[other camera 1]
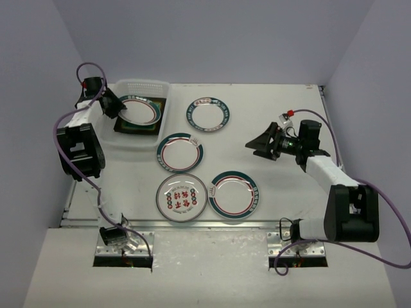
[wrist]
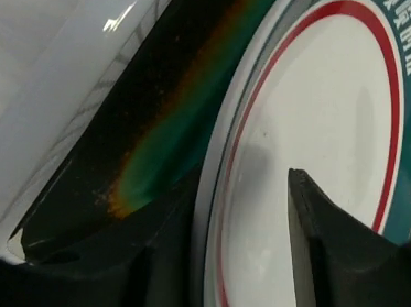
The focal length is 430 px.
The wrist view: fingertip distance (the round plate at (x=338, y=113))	2.5 in.
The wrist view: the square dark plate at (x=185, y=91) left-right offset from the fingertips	Left 1.1 in.
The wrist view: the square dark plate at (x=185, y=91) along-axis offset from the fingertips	1.8 in.
